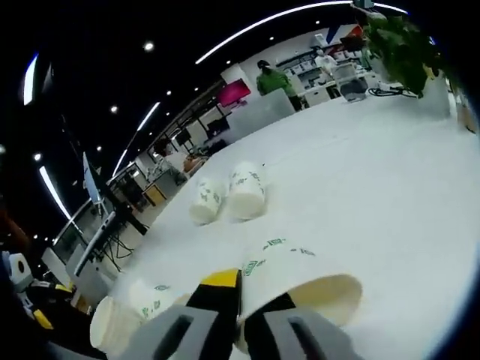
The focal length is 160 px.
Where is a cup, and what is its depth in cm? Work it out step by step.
Pixel: (247, 181)
Edges: (229, 190), (265, 190)
Size in the image = 265 - 229 = 36 px
Physical size: about 5.7 cm
Distance from the camera = focal length * physical size / size in the image = 160 * 5.7 / 36 = 25.3 cm
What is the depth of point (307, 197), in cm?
22.6
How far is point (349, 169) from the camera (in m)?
0.213
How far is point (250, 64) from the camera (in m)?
3.664
